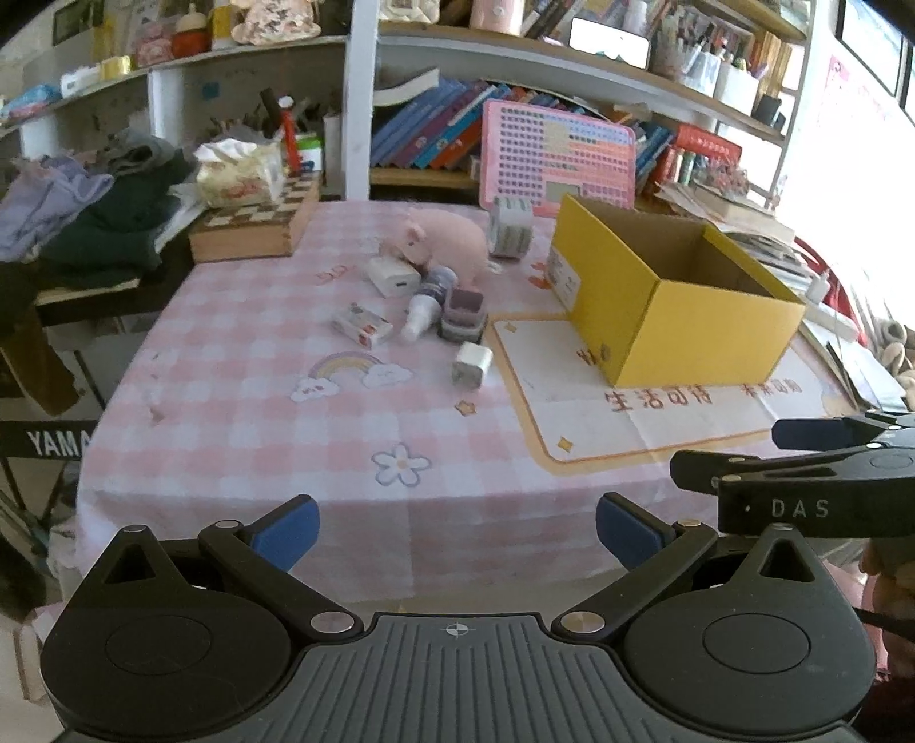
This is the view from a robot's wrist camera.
<question>Swinging the camera to the right, is the tissue pack lost from view earlier or later than the middle of the current shot?</question>
<answer>earlier</answer>
<question>If the image centre were the origin and the x-axis pointed left, would the tissue pack's x value be positive or negative?</question>
<answer>positive</answer>
<question>To reach the open yellow cardboard box at (681, 320) from the image centre, should the gripper move away from or towards the image's left edge?</question>
<answer>away from</answer>
